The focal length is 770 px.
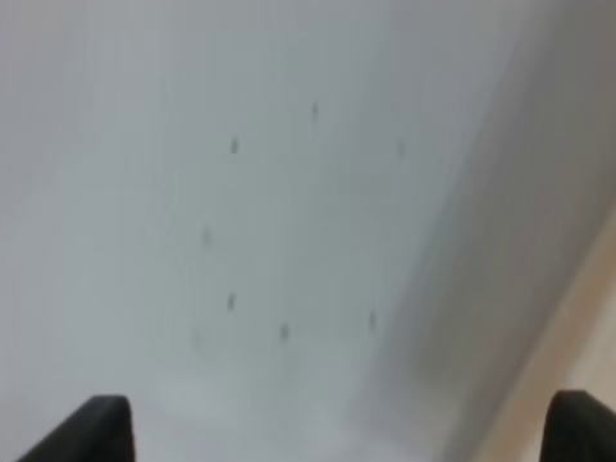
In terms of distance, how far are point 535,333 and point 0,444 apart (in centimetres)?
21.3

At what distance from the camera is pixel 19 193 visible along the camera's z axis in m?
0.289

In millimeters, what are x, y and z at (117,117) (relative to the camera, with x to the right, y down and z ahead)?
(-69, -41, 285)

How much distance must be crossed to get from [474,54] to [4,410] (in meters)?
0.223

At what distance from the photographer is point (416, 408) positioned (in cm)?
30.2

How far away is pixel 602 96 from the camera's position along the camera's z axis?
0.279 m

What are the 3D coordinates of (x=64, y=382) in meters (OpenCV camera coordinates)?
(-0.094, 0.059, 0.302)

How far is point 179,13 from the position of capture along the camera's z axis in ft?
0.919

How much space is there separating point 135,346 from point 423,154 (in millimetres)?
131

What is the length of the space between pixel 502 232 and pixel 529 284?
0.023 metres

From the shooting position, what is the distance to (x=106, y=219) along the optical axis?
0.291 metres

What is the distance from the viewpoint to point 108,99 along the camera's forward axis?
0.932 feet

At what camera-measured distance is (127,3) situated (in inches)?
10.98

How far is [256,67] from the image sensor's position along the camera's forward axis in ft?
0.931

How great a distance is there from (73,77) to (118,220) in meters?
0.053

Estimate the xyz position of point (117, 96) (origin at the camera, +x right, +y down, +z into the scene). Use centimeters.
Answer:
(-6.9, -4.8, 28.4)

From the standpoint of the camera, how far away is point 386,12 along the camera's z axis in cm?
27.8

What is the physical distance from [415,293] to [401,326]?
1.4 centimetres
